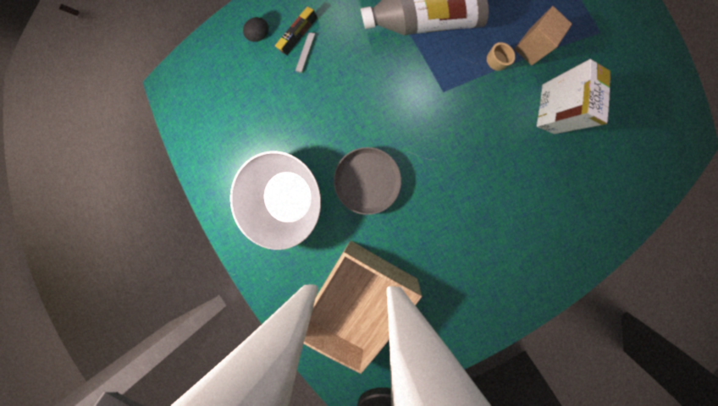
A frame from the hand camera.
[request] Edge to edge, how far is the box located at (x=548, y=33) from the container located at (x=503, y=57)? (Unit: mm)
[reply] approximately 21 millimeters
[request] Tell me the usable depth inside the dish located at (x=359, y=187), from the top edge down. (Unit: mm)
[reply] approximately 15 millimeters
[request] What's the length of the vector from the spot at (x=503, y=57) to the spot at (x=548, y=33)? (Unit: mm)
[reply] approximately 83 millimeters
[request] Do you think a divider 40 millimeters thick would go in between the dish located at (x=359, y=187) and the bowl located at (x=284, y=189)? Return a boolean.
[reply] false
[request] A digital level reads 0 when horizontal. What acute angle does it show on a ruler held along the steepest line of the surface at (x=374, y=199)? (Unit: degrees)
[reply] approximately 0°
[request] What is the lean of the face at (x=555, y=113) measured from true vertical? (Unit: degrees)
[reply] approximately 0°
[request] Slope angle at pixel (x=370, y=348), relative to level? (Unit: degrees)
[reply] approximately 89°
